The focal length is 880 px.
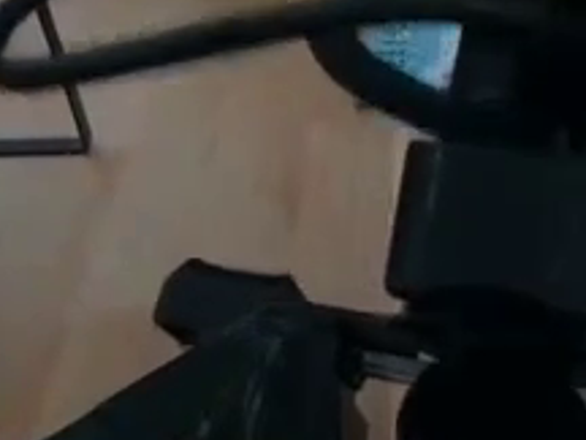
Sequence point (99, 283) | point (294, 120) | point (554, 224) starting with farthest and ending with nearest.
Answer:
point (294, 120)
point (99, 283)
point (554, 224)

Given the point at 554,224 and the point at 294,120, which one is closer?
the point at 554,224

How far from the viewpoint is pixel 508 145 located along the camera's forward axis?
0.635 feet

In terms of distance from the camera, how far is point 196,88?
0.487m

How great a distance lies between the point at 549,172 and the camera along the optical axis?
18.6cm

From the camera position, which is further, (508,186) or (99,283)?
(99,283)

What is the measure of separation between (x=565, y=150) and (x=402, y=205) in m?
0.039

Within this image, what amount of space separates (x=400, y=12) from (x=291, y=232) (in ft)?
0.731

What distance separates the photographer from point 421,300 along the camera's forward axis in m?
0.194

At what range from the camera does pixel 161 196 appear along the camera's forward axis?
427 millimetres

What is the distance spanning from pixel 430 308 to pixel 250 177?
0.239m

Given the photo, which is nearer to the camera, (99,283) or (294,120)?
(99,283)

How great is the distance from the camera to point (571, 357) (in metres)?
0.204

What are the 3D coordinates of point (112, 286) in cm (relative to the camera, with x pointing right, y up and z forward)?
(-7.3, -2.7, 39.0)

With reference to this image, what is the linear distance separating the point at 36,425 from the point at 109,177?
13.4 centimetres

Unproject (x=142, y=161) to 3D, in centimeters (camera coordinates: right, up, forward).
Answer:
(-7.0, 2.9, 44.8)

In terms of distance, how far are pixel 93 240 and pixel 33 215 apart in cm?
3.4

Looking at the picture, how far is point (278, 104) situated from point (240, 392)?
0.394 metres

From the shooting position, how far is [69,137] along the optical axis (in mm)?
462

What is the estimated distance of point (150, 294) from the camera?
0.384 meters

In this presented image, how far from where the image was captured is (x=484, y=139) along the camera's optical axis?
0.641 feet

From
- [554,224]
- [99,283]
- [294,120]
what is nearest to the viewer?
[554,224]

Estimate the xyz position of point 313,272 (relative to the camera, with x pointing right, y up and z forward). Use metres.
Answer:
(0.010, -0.022, 0.382)
